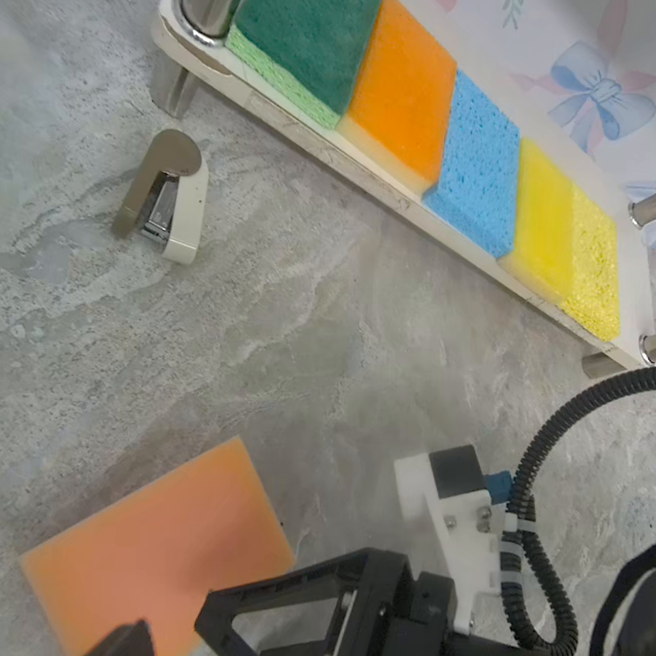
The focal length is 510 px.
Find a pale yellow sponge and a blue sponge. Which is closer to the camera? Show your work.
Pale yellow sponge: at (592, 303), depth ~ 42.9 cm
Blue sponge: at (476, 192), depth ~ 36.3 cm
Comparison: 36.3 < 42.9
Answer: blue sponge
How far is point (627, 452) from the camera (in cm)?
56.9
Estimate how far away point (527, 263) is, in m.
0.382
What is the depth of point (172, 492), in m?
0.238
